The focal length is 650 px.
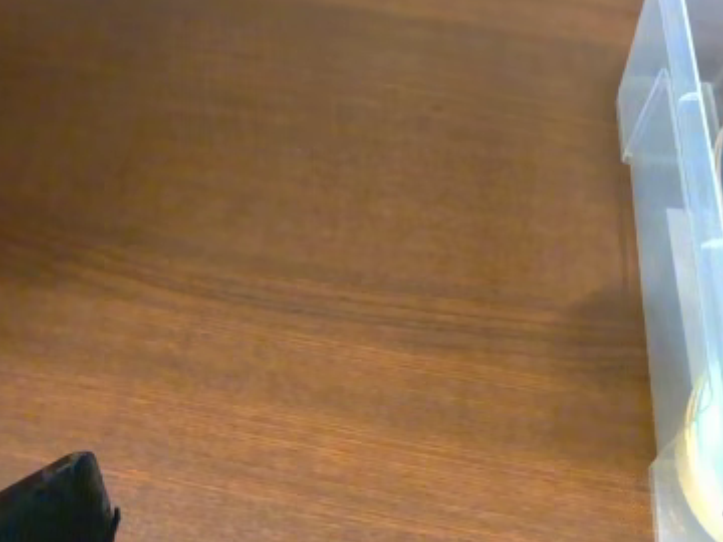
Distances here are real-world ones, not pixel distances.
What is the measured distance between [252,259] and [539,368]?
188mm

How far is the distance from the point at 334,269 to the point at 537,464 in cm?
16.6

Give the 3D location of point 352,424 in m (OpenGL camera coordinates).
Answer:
(-0.004, -0.085, -0.367)

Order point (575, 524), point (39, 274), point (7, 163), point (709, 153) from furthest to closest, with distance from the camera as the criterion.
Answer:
point (7, 163) → point (39, 274) → point (575, 524) → point (709, 153)

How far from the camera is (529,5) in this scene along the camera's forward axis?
1.685 feet

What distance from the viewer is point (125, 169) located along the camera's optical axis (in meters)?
0.454

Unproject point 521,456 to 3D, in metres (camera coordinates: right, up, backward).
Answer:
(0.088, -0.102, -0.354)

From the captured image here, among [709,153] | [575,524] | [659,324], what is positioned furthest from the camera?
[659,324]

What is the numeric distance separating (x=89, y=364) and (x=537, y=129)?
327 millimetres

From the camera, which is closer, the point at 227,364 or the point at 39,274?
the point at 227,364

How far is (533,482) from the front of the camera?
0.347m

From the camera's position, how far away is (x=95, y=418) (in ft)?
1.237

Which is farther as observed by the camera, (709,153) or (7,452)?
(7,452)

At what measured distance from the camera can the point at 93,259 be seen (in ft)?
1.388

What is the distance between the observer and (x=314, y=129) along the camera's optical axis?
0.463 m

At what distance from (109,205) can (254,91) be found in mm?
129

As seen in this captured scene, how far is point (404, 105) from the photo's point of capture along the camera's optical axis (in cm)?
47.0

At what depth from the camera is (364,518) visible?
344 millimetres

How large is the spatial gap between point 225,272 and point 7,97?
0.732 ft

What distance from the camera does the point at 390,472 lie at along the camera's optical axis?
1.162 feet

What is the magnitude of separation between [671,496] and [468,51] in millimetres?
341

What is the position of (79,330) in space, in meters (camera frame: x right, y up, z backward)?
(-0.164, -0.035, -0.402)
